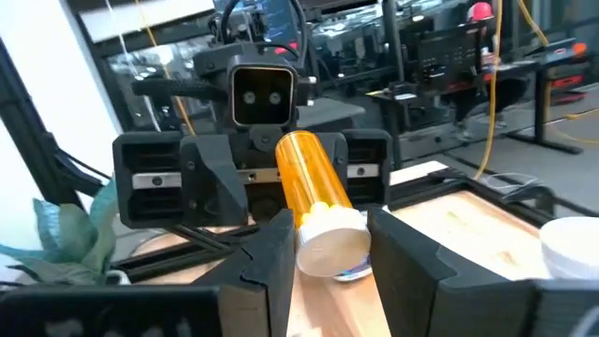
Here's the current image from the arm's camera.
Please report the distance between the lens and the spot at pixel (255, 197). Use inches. 7.6
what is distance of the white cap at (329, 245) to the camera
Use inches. 3.9
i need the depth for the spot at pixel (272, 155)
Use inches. 7.7
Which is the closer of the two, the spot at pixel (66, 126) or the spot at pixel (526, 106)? spot at pixel (66, 126)
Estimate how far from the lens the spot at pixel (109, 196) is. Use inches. 15.9
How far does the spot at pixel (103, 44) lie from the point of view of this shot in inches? 118.0
